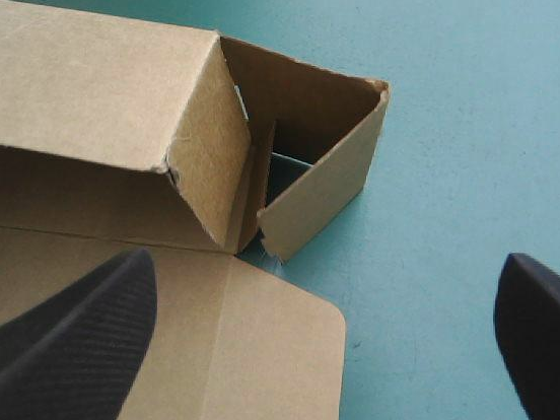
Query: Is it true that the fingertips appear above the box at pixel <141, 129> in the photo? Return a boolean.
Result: False.
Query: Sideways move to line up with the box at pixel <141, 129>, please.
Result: I'd say 9.3 cm left.
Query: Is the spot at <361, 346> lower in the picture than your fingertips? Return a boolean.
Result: True.
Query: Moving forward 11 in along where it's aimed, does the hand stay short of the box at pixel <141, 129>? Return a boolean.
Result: false
